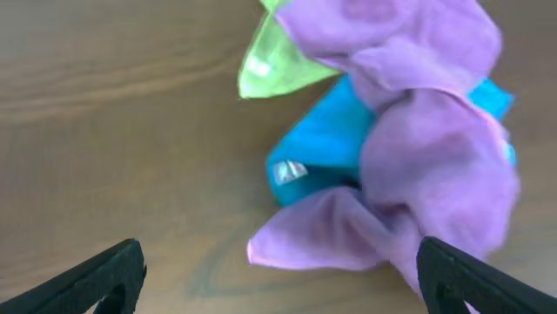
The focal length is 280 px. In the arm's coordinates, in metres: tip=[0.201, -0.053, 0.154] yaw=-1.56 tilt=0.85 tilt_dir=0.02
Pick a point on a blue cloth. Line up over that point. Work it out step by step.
Blue cloth: pixel (322, 143)
Where the gripper would land: (280, 274)
Gap right in the picture ≈ 0.040 m
Gap up in the picture ≈ 0.112 m
Picture right, in the arm's axes = (cos(yaw), sin(yaw)) = (cos(-1.56), sin(-1.56)) = (0.011, -1.000)
Picture up, in the arm's axes = (-sin(yaw), cos(yaw)) = (1.000, 0.011)
Move = gap right × picture right + gap up × picture up = 0.040 × (0.011, -1.000) + 0.112 × (1.000, 0.011) = (0.112, -0.039) m
Target = tip + move = (0.201, -0.053) + (0.112, -0.039) = (0.313, -0.092) m
Length of the move = √(0.112² + (-0.039)²) = 0.119 m
Already lined up (within 0.02 m)? 0.119 ≥ 0.02, so no
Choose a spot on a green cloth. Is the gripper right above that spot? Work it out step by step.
Green cloth: pixel (277, 71)
Where the gripper would land: (280, 274)
Gap right in the picture ≈ -0.003 m
Gap up in the picture ≈ 0.201 m
Picture right, in the arm's axes = (cos(yaw), sin(yaw)) = (cos(-1.56), sin(-1.56)) = (0.011, -1.000)
Picture up, in the arm's axes = (-sin(yaw), cos(yaw)) = (1.000, 0.011)
Move = gap right × picture right + gap up × picture up = -0.003 × (0.011, -1.000) + 0.201 × (1.000, 0.011) = (0.201, 0.005) m
Target = tip + move = (0.201, -0.053) + (0.201, 0.005) = (0.402, -0.048) m
Length of the move = √(0.201² + 0.005²) = 0.201 m
Lined up (within 0.02 m)? 0.201 ≥ 0.02, so no
